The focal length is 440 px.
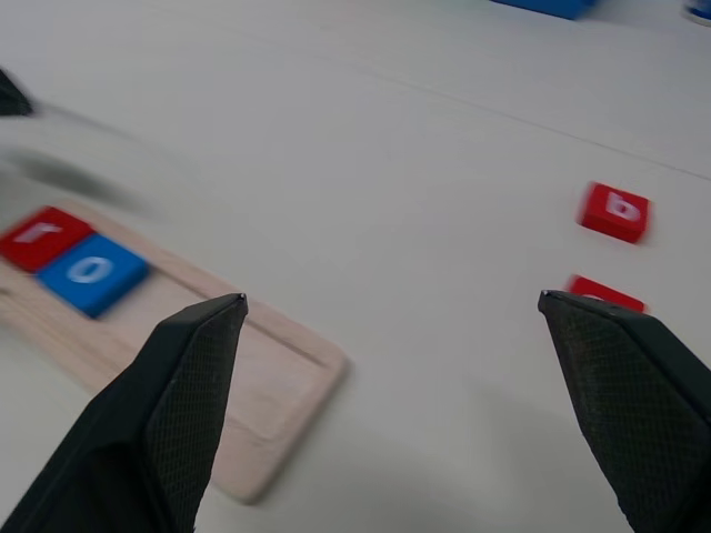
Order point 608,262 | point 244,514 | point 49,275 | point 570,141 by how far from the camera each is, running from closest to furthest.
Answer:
1. point 244,514
2. point 49,275
3. point 608,262
4. point 570,141

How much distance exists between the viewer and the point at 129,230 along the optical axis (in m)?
0.203

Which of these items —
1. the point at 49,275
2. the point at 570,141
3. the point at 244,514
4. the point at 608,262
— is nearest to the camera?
the point at 244,514

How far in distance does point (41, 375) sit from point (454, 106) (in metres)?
0.287

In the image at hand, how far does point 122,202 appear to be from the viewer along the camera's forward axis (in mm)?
215

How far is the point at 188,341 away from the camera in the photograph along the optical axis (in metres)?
0.073

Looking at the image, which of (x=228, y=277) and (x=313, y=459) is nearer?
(x=313, y=459)

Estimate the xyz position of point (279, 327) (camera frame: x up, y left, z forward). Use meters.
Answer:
(-0.024, 0.028, 0.172)

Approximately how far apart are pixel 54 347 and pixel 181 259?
5.9cm

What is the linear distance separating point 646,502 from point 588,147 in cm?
27.8

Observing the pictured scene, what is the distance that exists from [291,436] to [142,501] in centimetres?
9.1

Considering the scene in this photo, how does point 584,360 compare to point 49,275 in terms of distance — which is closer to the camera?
point 584,360

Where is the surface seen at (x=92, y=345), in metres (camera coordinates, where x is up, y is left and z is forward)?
(-0.028, 0.092, 0.155)

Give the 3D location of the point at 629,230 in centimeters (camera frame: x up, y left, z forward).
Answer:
(1.9, -14.6, 22.7)

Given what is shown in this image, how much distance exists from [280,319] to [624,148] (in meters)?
0.265

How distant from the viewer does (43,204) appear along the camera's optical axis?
0.208m

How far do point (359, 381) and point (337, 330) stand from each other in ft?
0.078

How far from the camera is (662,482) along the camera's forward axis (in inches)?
2.53

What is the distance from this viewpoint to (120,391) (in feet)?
0.208

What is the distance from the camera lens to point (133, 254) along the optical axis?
0.182 metres

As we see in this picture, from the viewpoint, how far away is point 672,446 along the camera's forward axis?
0.062 m

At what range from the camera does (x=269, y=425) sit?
147 millimetres
